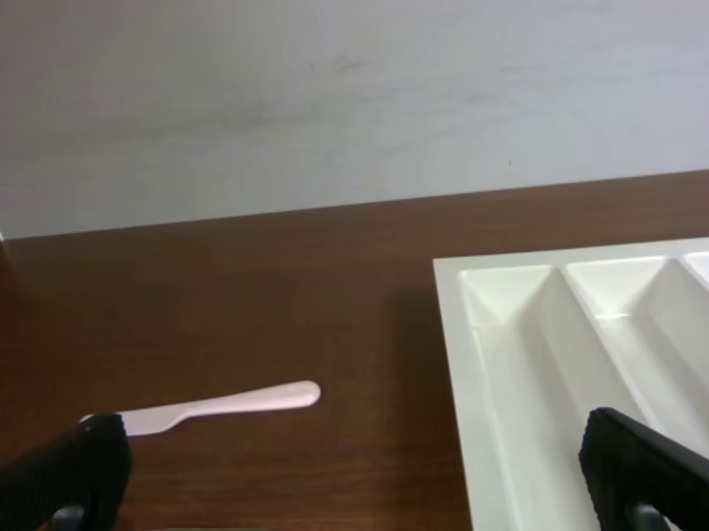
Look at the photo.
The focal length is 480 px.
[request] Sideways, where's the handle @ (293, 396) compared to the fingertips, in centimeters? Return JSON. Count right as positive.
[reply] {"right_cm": -4.5}
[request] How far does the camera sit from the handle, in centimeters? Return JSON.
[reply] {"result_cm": 33.1}
